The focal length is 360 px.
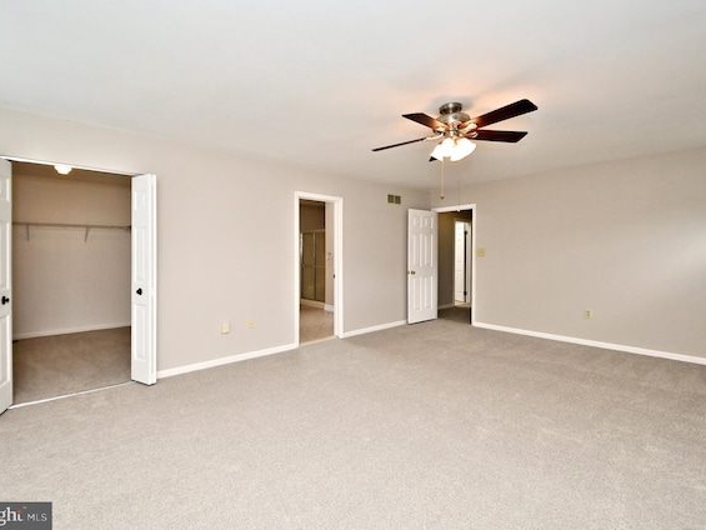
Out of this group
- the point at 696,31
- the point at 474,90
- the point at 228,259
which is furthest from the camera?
the point at 228,259

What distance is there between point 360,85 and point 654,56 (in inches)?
70.8

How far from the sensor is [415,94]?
2611 mm

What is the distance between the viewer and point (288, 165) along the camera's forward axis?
4668 mm

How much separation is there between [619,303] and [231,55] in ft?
16.7

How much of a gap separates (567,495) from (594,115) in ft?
9.43

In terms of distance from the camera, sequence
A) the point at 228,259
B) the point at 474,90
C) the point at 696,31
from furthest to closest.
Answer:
the point at 228,259 → the point at 474,90 → the point at 696,31

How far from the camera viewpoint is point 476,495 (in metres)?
1.89

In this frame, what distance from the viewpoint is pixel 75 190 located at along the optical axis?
19.5ft

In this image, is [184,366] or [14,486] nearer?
[14,486]

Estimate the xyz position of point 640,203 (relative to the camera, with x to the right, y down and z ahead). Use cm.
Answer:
(358, -77, 432)

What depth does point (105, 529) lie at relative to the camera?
1.72 m

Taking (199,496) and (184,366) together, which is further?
(184,366)

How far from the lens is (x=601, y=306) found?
466 centimetres

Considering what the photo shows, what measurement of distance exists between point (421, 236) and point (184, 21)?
16.3 ft

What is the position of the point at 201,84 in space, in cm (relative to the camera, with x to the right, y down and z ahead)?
(-105, -126, 253)

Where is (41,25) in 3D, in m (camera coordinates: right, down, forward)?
(-1.61, -1.24, 1.92)

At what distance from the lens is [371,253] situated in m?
5.71

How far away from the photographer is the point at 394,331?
5670mm

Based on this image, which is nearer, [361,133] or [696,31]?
[696,31]

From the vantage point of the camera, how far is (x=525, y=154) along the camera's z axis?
4.14 meters

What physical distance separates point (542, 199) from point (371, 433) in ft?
14.2

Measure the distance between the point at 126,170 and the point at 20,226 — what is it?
135 inches
